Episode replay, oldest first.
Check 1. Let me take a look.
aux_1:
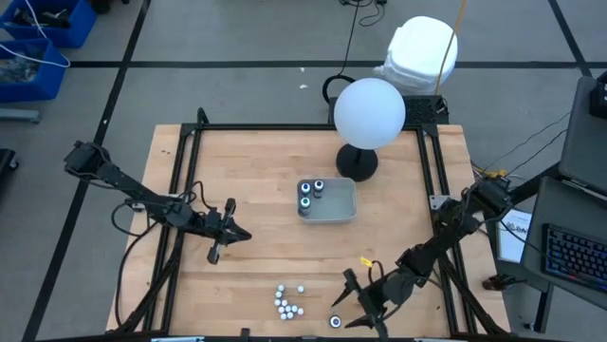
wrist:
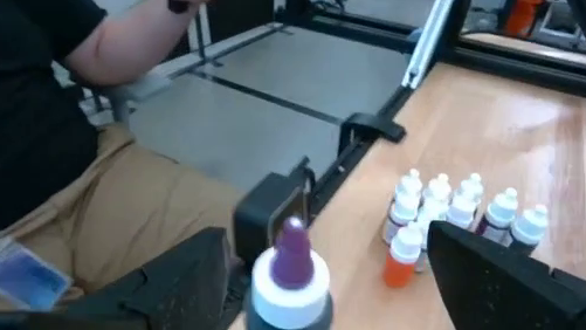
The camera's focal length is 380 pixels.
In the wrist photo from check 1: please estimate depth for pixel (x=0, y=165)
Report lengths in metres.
0.458 m
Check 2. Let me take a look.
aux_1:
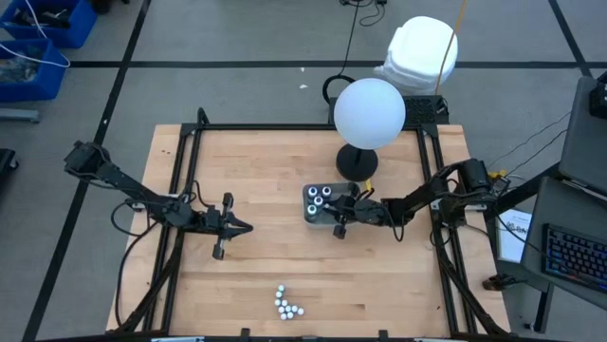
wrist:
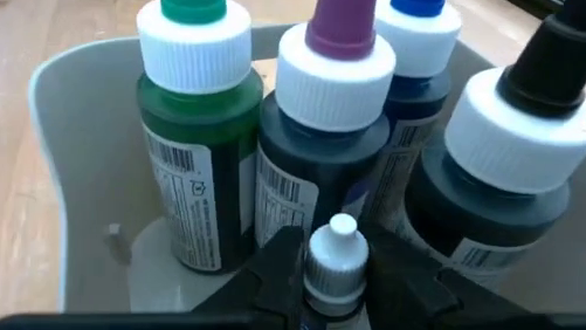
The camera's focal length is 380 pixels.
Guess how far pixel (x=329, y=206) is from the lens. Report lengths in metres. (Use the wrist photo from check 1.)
0.300 m
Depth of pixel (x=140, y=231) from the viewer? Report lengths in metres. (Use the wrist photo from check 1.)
0.557 m
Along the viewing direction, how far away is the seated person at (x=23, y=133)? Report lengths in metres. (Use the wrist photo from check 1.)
0.481 m
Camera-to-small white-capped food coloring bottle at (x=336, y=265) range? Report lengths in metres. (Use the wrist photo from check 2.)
0.087 m
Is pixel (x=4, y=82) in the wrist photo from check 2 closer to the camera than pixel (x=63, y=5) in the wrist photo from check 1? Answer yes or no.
yes
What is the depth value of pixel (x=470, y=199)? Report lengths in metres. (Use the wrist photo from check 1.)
0.249 m
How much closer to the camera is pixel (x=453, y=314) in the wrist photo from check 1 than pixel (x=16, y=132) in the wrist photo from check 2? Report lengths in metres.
0.100 m
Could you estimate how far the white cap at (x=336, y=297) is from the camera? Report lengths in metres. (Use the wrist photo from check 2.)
0.091 m
